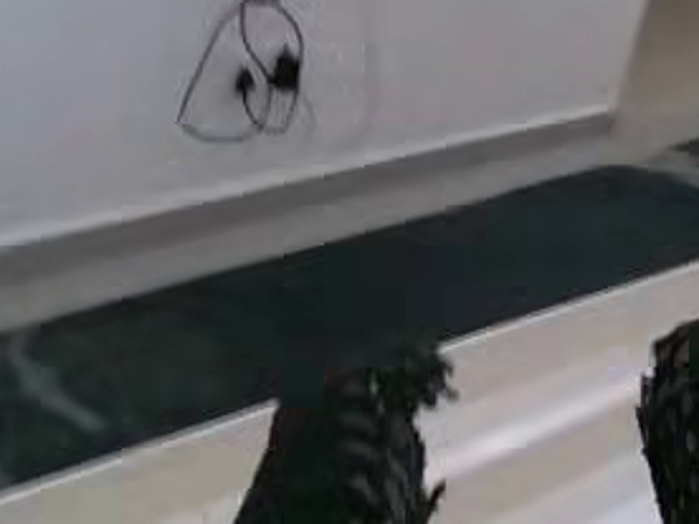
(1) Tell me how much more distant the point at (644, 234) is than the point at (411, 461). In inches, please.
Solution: 14.2 inches
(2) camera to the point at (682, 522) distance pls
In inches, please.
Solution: 3.2 inches
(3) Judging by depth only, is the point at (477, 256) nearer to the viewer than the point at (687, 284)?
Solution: No
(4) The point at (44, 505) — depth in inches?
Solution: 9.8 inches
